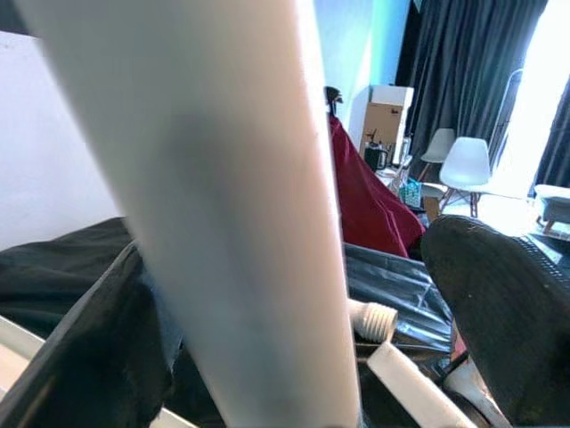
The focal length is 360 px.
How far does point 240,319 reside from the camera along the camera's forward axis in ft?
0.213

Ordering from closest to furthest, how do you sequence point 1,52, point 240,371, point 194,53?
point 194,53 → point 240,371 → point 1,52

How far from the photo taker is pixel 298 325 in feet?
0.213

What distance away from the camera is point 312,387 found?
0.234ft

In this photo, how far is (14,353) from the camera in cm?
37.6

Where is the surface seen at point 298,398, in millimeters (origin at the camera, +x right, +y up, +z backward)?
(2, -37, -72)

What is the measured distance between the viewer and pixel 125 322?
6.1 centimetres

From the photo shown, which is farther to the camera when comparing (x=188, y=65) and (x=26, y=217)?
(x=26, y=217)

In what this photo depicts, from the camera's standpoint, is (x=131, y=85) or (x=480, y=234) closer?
(x=131, y=85)

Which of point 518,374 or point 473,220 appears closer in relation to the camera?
point 518,374

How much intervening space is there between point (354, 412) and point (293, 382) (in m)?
0.021

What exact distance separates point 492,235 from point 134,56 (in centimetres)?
7.7

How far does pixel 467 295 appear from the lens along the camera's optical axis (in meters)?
0.080

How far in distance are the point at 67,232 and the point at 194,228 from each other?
74.7cm

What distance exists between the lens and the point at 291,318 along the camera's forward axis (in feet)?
0.211

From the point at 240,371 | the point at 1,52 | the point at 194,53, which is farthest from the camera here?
the point at 1,52

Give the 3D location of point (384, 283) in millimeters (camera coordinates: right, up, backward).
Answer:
(178, -127, -672)

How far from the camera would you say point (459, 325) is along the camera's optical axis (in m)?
0.083

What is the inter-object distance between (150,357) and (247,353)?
0.057ft

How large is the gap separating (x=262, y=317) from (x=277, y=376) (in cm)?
1.4

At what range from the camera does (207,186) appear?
5.7 cm

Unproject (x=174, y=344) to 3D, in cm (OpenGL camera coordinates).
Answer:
(-2.3, -2.6, -7.3)
